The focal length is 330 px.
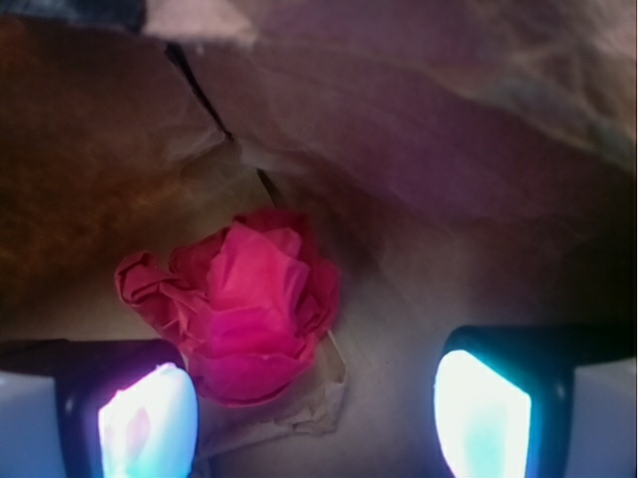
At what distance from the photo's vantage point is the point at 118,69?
3.33 inches

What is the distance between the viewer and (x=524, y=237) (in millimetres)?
63

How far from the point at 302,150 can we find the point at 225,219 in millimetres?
55

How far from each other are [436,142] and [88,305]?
13.3 centimetres

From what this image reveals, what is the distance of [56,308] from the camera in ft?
0.413

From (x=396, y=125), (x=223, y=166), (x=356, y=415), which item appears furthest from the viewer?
(x=223, y=166)

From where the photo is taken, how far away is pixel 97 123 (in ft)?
0.318

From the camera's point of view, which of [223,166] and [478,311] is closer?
[478,311]

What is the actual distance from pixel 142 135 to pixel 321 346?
89 mm

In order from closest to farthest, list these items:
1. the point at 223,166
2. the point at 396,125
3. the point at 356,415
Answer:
the point at 396,125, the point at 356,415, the point at 223,166

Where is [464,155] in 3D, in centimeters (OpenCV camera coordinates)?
(3.0, -1.6, 6.0)

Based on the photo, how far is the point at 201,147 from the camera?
4.41 inches

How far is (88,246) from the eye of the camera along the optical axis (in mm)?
132

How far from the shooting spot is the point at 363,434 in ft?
0.308

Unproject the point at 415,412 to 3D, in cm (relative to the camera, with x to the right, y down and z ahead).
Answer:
(3.3, 4.9, 9.4)

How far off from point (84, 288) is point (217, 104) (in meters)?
0.093

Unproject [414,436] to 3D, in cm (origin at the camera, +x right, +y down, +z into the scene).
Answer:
(3.2, 5.5, 9.1)

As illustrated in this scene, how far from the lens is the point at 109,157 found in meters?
0.109

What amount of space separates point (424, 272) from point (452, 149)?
0.040 m

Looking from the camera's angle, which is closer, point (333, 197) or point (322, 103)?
point (322, 103)

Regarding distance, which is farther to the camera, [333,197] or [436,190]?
[333,197]

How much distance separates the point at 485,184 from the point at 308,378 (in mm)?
75

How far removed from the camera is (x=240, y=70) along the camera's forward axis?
77mm
